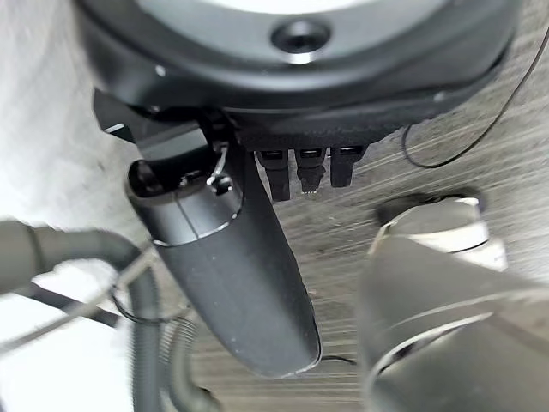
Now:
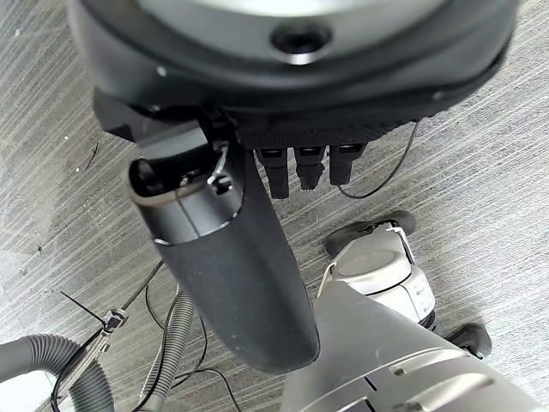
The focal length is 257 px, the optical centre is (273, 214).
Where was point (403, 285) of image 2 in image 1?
[478, 253]
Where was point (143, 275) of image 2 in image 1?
hidden
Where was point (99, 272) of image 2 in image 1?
hidden
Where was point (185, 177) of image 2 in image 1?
on the gripper
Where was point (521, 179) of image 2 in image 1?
out of view
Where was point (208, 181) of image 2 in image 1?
on the gripper
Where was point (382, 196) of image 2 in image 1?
[455, 167]
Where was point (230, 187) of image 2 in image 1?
on the gripper
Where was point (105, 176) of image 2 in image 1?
hidden
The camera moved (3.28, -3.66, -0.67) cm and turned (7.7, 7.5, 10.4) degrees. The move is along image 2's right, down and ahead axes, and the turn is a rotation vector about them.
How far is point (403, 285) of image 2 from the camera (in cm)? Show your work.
Same point in image 1: (478, 253)
Lens distortion: small
With the camera's turn undone = (478, 253) rotated by (-7.7, -7.5, -10.4) degrees = (437, 251)
Disparity in x = 437 - 403 = 34 px
Pixels from centre = 437 - 273 = 164 px
Depth = (focal length * move right - pixels from centre * move ahead) / disparity = (257 * 3.28 - 164 * (-0.67)) / 34 = (842.96 - (-109.88)) / 34 = 952.84 / 34 = 28.0 cm
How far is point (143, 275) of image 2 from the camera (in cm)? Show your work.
Same point in image 1: hidden, so can't triangulate
Estimated depth: about 77.0 cm
